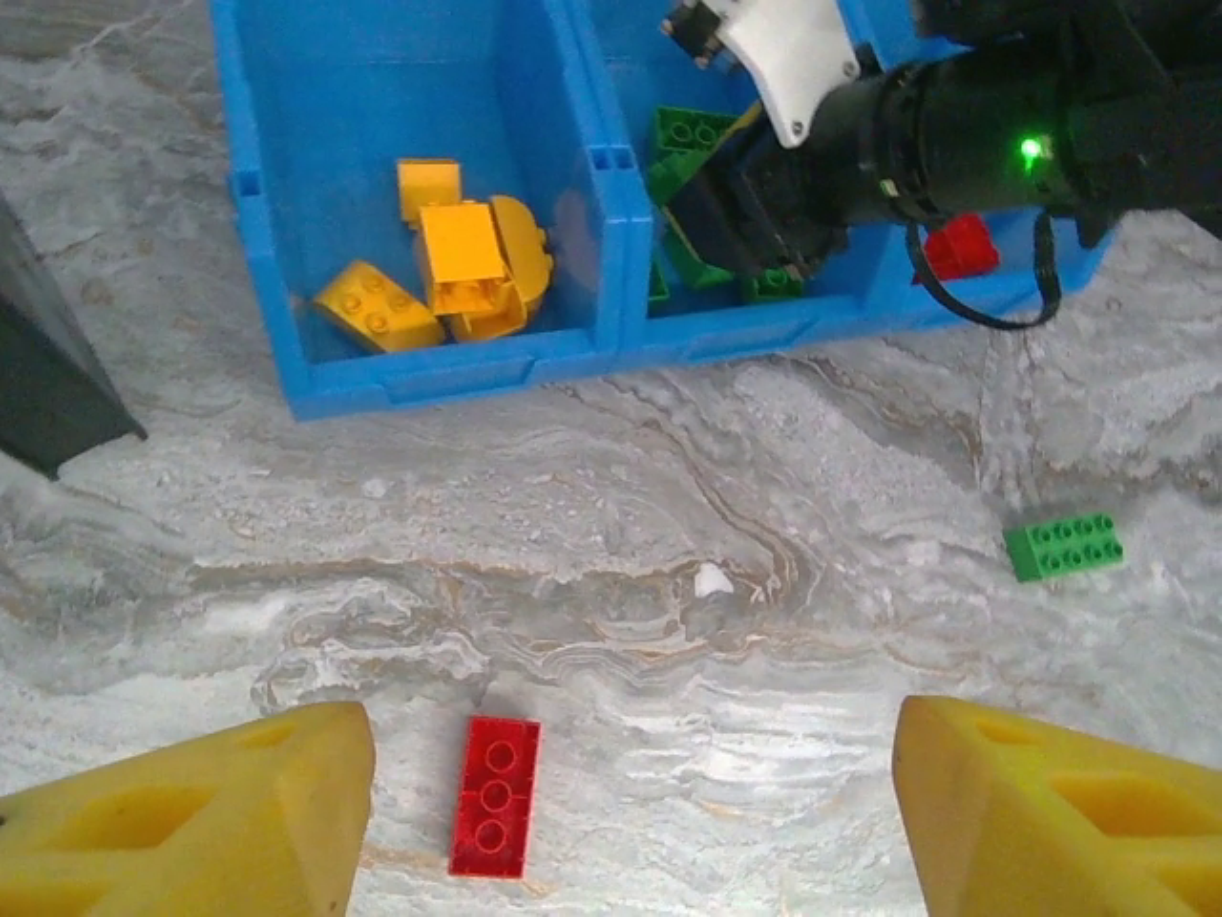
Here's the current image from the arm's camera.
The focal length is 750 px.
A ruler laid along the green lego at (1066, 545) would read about 67 mm.
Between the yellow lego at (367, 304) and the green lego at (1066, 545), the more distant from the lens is the green lego.
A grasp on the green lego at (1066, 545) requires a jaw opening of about 31 mm.
